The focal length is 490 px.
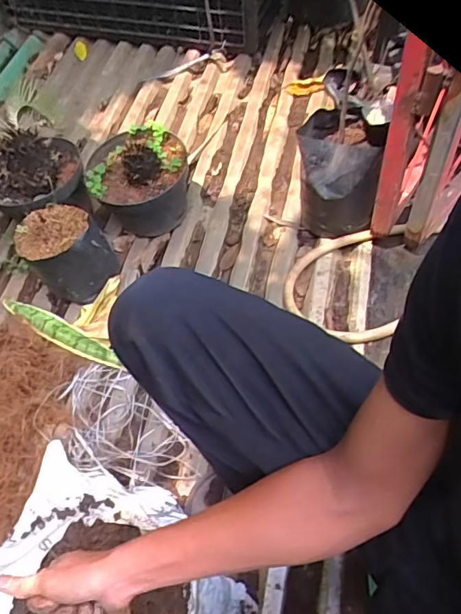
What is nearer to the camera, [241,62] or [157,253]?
[157,253]

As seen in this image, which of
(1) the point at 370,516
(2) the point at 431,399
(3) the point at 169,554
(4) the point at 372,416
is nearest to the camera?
(2) the point at 431,399

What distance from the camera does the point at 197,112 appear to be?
4.343 feet

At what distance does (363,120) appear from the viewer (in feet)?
3.132

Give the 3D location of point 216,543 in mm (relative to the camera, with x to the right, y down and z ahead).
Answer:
(-14, 235, 487)

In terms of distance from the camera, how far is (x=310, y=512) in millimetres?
459

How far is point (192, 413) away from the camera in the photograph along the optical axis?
0.473m

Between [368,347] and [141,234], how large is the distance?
55.6 cm

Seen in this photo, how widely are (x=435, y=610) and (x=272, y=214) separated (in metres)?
0.818

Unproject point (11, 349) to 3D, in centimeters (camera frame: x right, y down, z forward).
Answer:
(-40.6, 7.8, 90.9)

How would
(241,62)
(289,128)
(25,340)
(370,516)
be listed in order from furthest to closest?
1. (241,62)
2. (289,128)
3. (25,340)
4. (370,516)

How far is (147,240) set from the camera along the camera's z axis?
107.5 centimetres

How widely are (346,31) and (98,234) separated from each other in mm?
961

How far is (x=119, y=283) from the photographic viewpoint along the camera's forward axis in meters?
1.009

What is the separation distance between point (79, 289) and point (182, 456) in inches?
16.04

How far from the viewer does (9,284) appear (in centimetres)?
106.7

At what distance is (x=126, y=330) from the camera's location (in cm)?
44.1

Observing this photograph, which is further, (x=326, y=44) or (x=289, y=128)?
(x=326, y=44)

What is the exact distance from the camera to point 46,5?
1.591 m

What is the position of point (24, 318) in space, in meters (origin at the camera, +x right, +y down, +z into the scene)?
(-0.404, 0.022, 0.962)

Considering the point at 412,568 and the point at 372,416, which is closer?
the point at 372,416

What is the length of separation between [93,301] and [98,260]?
95 mm

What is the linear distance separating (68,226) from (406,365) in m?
0.768
